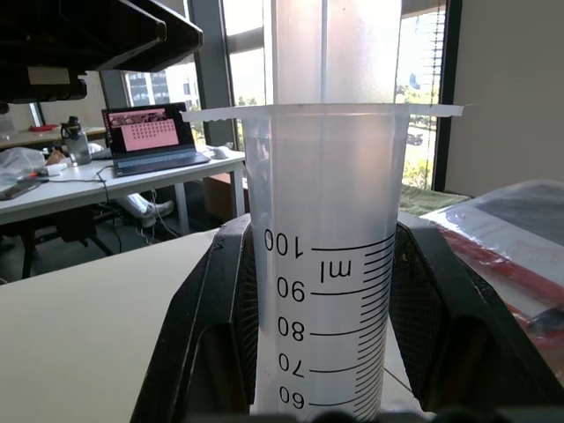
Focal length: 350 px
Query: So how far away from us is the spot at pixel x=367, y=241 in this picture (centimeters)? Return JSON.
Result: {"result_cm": 7.3}
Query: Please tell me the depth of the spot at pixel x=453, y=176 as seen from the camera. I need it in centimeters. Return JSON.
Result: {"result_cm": 90.7}
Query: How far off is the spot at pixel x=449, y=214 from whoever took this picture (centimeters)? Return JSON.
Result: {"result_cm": 38.8}
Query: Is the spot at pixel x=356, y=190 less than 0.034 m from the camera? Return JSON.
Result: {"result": false}
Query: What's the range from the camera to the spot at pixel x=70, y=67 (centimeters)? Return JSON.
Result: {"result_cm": 14.2}
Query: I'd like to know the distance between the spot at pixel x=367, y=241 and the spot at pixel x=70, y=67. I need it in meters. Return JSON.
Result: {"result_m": 0.141}
